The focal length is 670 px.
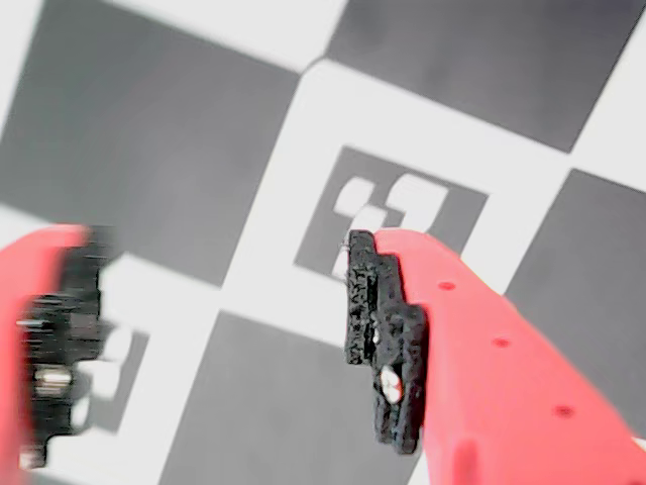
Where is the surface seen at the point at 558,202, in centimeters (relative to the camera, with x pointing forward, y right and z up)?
(16.8, 5.5, 0.9)

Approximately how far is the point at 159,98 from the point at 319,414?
0.103 meters

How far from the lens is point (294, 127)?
0.539 feet

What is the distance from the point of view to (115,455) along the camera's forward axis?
0.695 ft

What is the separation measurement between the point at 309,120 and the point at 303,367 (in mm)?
72

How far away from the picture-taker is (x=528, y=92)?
0.158m

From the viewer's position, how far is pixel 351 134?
0.164 meters

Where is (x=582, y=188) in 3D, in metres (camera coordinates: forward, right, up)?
(0.167, 0.061, 0.013)

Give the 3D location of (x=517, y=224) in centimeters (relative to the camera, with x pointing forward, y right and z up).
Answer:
(17.2, 4.5, 0.4)

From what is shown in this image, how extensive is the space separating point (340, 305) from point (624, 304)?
79mm

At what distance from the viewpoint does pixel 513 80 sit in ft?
0.514

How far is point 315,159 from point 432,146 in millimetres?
29

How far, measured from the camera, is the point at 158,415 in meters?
0.204

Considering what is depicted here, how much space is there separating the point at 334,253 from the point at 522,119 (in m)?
0.059

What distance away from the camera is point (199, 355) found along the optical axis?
193 mm

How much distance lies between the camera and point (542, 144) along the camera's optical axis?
0.534ft

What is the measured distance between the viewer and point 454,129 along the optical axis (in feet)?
0.533

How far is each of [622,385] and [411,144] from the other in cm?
9.6
